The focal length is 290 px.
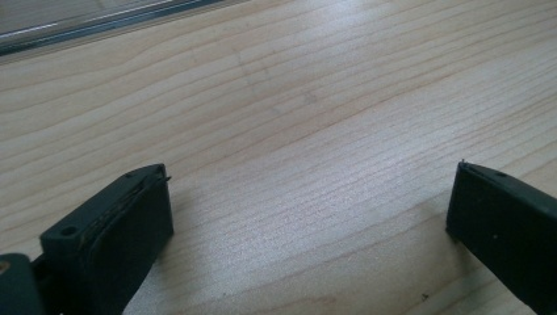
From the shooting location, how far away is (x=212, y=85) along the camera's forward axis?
12.5cm

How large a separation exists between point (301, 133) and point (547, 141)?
0.313 ft

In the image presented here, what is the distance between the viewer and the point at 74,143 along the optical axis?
0.11 meters

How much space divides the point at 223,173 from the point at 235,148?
0.036 feet

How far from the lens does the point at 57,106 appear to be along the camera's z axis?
0.12 metres

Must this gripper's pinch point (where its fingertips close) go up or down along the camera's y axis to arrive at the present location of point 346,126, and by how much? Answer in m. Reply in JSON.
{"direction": "up", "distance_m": 0.020}

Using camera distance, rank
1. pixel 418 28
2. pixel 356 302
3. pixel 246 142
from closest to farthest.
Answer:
pixel 356 302, pixel 246 142, pixel 418 28

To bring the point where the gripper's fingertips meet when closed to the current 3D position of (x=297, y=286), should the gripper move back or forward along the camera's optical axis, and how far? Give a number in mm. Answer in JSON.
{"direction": "back", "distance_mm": 24}

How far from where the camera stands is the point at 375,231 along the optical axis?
0.10 m

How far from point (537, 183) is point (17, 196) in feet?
0.62

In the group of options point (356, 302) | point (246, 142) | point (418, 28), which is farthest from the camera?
point (418, 28)

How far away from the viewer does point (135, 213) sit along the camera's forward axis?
69mm

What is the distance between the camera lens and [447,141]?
0.11 metres

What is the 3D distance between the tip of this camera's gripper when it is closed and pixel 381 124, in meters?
0.04

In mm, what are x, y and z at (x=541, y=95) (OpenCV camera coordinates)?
(111, -27, 120)

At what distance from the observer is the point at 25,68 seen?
0.430ft

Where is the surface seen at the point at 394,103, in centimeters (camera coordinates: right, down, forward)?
(4.9, -2.3, 11.9)

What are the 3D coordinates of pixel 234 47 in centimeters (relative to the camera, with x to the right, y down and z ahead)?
(-2.1, -5.2, 13.5)

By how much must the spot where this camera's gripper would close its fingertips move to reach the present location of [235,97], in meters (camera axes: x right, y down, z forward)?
(-0.028, -0.033, 0.009)

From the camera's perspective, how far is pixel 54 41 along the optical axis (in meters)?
0.14

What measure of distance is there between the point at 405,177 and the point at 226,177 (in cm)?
6.6

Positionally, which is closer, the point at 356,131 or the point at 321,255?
the point at 321,255

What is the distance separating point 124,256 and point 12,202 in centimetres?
7.2

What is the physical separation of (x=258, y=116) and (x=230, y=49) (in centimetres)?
4.0

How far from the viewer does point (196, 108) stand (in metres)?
0.12

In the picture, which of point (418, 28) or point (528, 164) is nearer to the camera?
point (528, 164)

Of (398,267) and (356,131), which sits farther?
(356,131)
